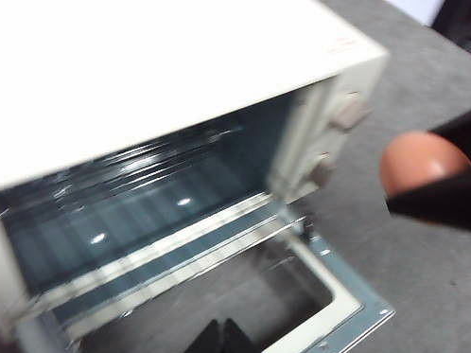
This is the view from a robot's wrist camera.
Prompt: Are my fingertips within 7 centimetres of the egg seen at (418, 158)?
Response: Nope.

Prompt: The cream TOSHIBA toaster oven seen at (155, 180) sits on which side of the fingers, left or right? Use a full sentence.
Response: To line up with the cream TOSHIBA toaster oven seen at (155, 180), the gripper must shift left.

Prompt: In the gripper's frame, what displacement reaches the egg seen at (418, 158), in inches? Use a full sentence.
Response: The fingertips will meet the egg seen at (418, 158) after a gripper-frame move of 3.0 inches to the right, 1.5 inches up and 2.4 inches forward.

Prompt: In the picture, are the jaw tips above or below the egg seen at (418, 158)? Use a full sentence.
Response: The jaw tips appear below the egg seen at (418, 158) in the picture.

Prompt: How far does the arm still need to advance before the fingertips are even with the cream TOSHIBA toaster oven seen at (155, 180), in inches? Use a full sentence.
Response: In the gripper's forward direction, the gap from the tips to the cream TOSHIBA toaster oven seen at (155, 180) measures 14.6 inches.

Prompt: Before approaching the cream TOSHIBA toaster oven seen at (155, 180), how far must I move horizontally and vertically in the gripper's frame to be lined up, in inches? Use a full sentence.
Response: To center the cream TOSHIBA toaster oven seen at (155, 180) on the tool axis, the gripper moves 3.0 inches to the left and 1.9 inches down.

